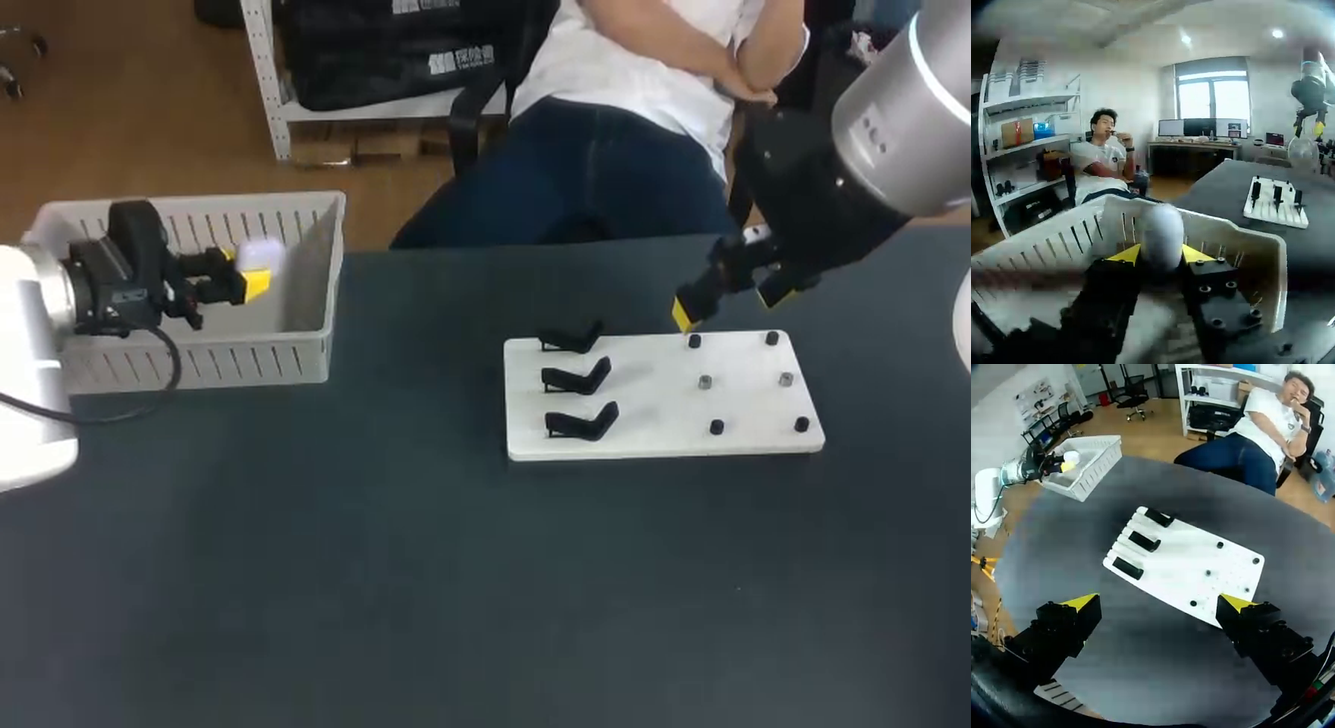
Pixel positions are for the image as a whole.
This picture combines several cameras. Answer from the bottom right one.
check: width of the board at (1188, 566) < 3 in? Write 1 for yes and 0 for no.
0
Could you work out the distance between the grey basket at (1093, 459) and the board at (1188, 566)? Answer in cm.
approx 37.3 cm
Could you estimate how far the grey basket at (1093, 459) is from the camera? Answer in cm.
It's 37.4 cm away.
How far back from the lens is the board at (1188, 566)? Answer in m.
Estimated at 0.295 m.
